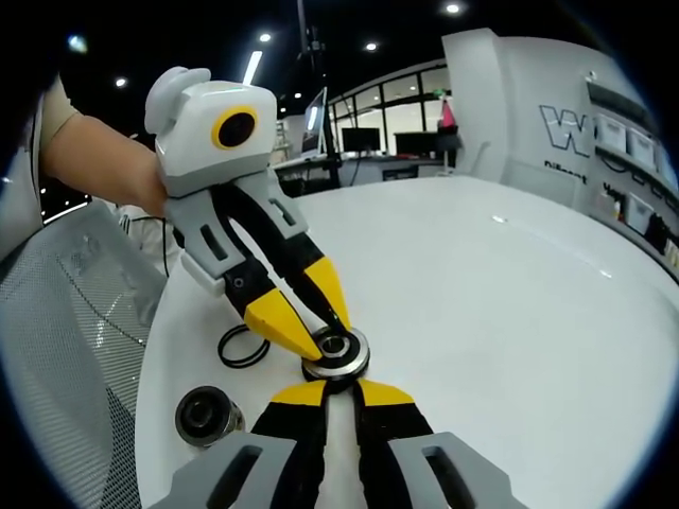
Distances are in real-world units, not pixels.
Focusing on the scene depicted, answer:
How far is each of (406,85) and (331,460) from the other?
401.3 cm

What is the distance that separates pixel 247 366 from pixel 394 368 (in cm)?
10.2

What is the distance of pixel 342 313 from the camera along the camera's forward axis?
137 mm

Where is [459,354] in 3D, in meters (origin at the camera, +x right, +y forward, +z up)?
(0.082, 0.133, -0.059)

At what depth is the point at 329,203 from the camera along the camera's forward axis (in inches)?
20.91

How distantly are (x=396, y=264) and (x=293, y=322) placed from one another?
160 millimetres

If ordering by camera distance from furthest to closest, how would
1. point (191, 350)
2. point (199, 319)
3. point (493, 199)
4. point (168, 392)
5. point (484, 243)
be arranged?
point (493, 199) → point (484, 243) → point (199, 319) → point (191, 350) → point (168, 392)

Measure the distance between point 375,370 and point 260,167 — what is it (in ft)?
0.48

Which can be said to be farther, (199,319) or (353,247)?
(353,247)

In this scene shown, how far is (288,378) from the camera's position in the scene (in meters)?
0.13

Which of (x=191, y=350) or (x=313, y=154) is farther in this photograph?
(x=313, y=154)

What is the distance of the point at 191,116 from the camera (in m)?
0.06

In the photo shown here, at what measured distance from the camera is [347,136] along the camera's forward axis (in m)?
2.15

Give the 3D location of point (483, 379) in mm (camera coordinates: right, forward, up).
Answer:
(91, 111, -71)

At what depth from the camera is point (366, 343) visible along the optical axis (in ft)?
0.43

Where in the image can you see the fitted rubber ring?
(359,363)

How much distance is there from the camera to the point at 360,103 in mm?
3495

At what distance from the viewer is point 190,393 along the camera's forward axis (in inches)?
3.83
